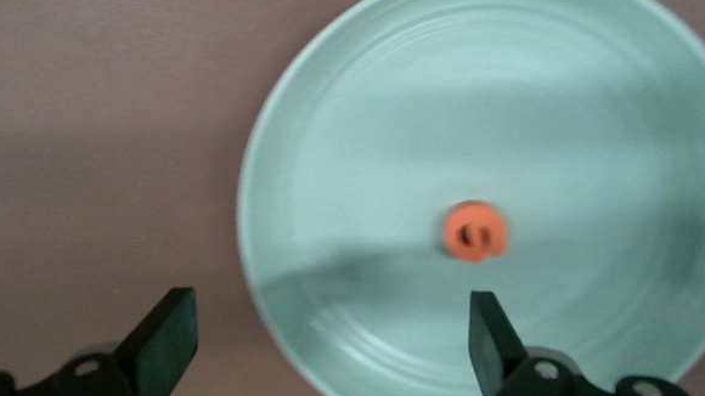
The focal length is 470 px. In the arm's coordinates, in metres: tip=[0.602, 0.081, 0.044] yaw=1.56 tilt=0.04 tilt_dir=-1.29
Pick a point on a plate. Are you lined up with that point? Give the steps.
Plate: pixel (463, 81)
Where the gripper would land: (345, 256)
Gap right in the image ~ 0.049 m
Gap up in the image ~ 0.075 m
Image right, in the arm's axes = (cos(yaw), sin(yaw)) = (cos(1.56), sin(1.56)) = (0.011, 1.000)
Image up, in the arm's axes = (-sin(yaw), cos(yaw)) = (-1.000, 0.011)
Move = gap right * image right + gap up * image up = 0.049 * (0.011, 1.000) + 0.075 * (-1.000, 0.011) = (-0.074, 0.050) m
Target = tip + move = (0.602, 0.081) + (-0.074, 0.050) = (0.528, 0.131) m
Distance to move = sqrt((-0.074)**2 + 0.050**2) = 0.089 m
Lined up (within 0.02 m)? 0.089 >= 0.02, so no
